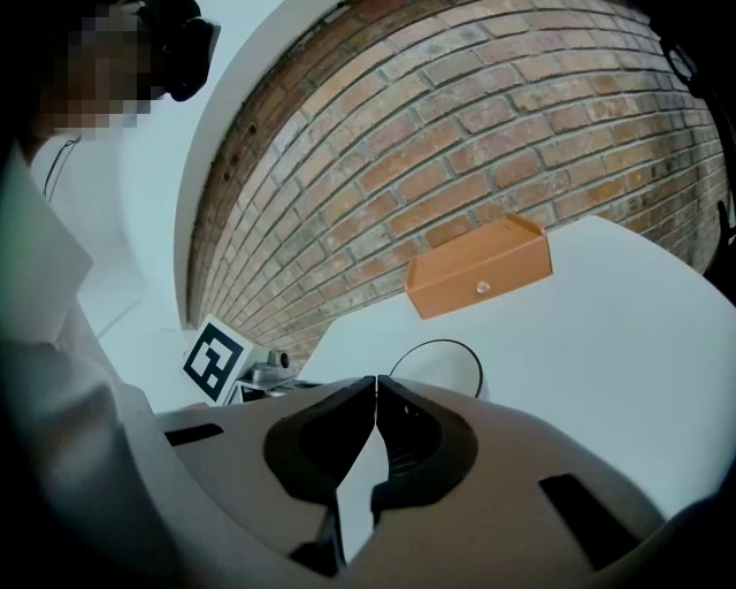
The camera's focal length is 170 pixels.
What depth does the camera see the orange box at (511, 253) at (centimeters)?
21.2
